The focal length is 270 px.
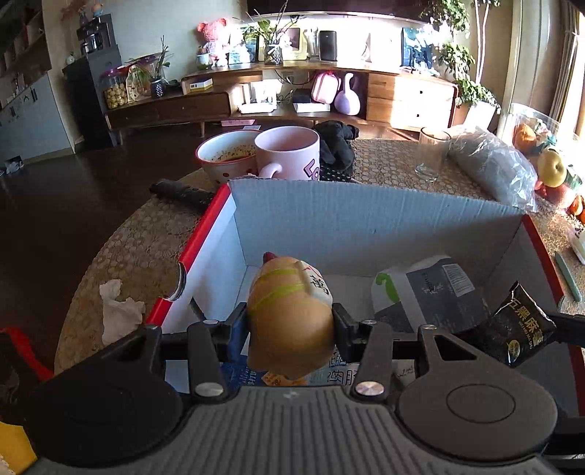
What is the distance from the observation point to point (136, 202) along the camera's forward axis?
132.4 cm

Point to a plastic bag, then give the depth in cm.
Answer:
(497, 168), 33.6 cm

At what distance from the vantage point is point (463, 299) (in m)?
0.186

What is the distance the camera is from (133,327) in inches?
9.03

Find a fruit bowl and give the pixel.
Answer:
[548, 168]

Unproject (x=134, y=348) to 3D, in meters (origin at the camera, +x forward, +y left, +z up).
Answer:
(0.078, 0.053, -0.036)

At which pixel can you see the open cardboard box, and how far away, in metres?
(365, 216), 0.223 metres

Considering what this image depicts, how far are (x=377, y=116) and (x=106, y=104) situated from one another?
2.056 m

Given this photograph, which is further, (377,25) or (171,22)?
(171,22)

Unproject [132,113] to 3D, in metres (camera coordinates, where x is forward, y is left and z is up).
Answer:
(1.667, 1.205, 0.998)

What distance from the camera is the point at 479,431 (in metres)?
0.038

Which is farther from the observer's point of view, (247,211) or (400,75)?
(400,75)

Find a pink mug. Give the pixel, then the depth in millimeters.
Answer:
(289,154), 297 millimeters

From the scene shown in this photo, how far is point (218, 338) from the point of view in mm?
97

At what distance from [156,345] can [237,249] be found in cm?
18.5

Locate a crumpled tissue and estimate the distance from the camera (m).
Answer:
(116,310), 0.229 m

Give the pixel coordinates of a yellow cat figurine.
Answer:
[289, 314]

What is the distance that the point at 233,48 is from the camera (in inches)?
58.48

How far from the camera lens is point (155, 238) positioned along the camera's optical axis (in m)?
0.340

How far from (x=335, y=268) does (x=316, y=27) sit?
69.00 inches

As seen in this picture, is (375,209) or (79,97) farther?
(79,97)

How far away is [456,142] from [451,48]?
51.10 inches

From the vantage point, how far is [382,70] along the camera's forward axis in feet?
4.039
